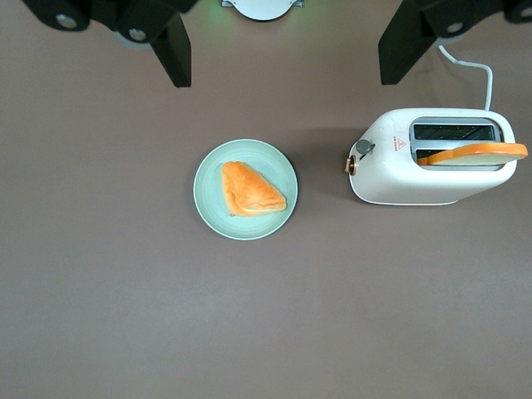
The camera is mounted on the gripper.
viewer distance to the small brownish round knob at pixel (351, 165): 60.8 cm
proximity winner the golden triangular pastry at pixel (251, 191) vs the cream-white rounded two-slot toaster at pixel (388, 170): the cream-white rounded two-slot toaster
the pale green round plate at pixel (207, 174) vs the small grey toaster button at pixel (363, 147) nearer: the small grey toaster button
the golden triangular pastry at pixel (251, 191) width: 9.8 cm
